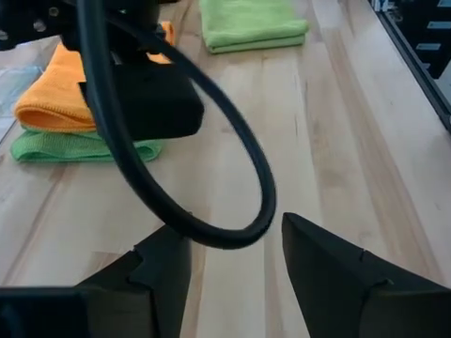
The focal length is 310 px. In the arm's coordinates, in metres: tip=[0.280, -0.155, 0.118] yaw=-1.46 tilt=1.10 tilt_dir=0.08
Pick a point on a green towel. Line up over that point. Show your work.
Green towel: pixel (246, 24)
Where the gripper would land: (217, 324)
Offset right in the picture ≈ 0.045 m
Offset up in the picture ≈ 0.386 m
Picture right, in the arm's axes = (cos(yaw), sin(yaw)) = (cos(-1.46), sin(-1.46)) = (0.111, -0.994)
Picture up, in the arm's axes = (-sin(yaw), cos(yaw)) = (0.994, 0.111)
Move = offset right × picture right + offset up × picture up = 0.045 × (0.111, -0.994) + 0.386 × (0.994, 0.111) = (0.389, -0.002) m
Target = tip + move = (0.280, -0.155) + (0.389, -0.002) = (0.669, -0.157) m
Distance to move = √(0.389² + (-0.002)²) = 0.389 m
Lined up to begin with (within 0.02 m)? 0.389 ≥ 0.02, so no
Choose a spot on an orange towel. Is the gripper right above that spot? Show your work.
Orange towel: pixel (52, 109)
Where the gripper would land: (217, 324)
Offset right in the picture ≈ -0.150 m
Offset up in the picture ≈ 0.169 m
Picture right, in the arm's axes = (cos(yaw), sin(yaw)) = (cos(-1.46), sin(-1.46)) = (0.111, -0.994)
Picture up, in the arm's axes = (-sin(yaw), cos(yaw)) = (0.994, 0.111)
Move = offset right × picture right + offset up × picture up = -0.150 × (0.111, -0.994) + 0.169 × (0.994, 0.111) = (0.151, 0.168) m
Target = tip + move = (0.280, -0.155) + (0.151, 0.168) = (0.431, 0.013) m
Distance to move = √(0.151² + 0.168²) = 0.226 m
Lined up (within 0.02 m)? 0.226 ≥ 0.02, so no
